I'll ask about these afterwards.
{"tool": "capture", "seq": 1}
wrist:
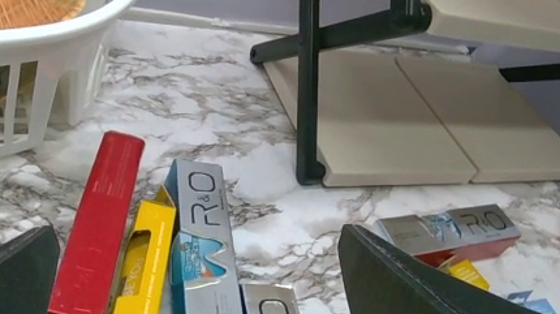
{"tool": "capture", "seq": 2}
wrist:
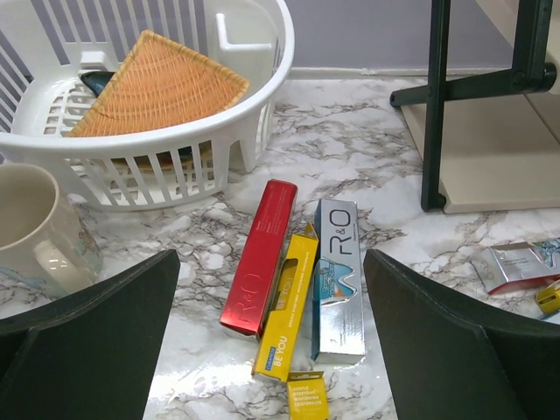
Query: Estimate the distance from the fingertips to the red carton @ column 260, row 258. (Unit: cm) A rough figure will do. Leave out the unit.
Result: 23
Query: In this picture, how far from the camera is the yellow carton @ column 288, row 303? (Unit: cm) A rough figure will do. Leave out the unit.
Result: 37
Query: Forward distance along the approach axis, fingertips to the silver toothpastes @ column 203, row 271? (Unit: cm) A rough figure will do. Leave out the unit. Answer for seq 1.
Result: 13
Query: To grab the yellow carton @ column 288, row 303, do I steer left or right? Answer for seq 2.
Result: right
